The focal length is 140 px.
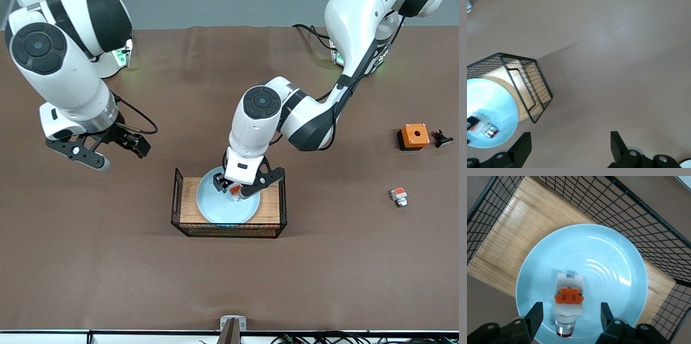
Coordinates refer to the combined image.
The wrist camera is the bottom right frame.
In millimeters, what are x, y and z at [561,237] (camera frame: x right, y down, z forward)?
(-23, -31, 172)

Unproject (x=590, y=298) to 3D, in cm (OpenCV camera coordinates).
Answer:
(1.5, 5.2, 19.0)

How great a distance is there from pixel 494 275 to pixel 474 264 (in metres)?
0.028

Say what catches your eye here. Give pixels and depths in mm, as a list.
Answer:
- slippery-looking plate [614,281]: 192 mm

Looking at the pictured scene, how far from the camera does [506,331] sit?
0.106m

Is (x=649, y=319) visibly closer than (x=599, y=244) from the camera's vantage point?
No

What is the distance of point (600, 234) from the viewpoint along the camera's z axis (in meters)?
0.174

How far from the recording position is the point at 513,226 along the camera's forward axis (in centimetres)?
17.3

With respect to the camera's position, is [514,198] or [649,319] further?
[649,319]

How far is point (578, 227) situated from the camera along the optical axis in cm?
16.6

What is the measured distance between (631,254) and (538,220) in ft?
0.424

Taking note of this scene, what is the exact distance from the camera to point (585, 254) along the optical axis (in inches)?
7.17

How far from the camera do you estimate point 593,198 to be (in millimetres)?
347

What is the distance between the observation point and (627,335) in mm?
104

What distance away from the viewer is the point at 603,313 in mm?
137

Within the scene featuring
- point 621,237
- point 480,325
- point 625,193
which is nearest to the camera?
point 625,193

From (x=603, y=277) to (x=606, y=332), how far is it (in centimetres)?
10.2

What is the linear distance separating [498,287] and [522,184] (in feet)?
0.450
